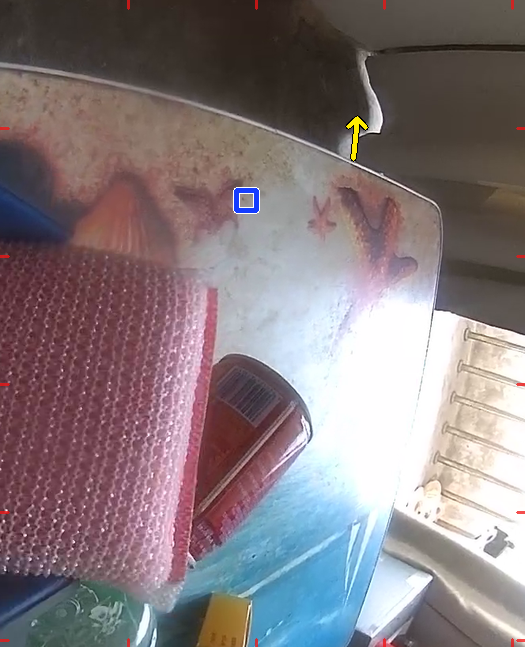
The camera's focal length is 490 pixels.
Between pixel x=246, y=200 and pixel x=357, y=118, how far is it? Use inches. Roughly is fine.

44

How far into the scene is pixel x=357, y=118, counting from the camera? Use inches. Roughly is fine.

48

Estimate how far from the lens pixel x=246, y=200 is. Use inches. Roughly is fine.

11

